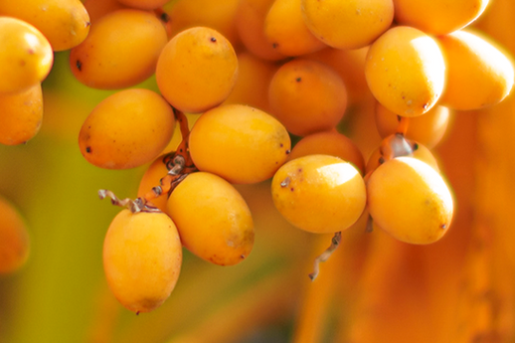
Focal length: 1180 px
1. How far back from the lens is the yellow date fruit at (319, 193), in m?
0.259 m or so.
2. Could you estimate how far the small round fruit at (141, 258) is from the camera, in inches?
10.1 in, roughly.
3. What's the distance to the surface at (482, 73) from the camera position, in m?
It's about 0.273 m away.
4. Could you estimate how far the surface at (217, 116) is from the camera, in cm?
I'd say 27.1 cm.
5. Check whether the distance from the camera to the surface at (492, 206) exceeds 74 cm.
no
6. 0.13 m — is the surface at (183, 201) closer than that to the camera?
no
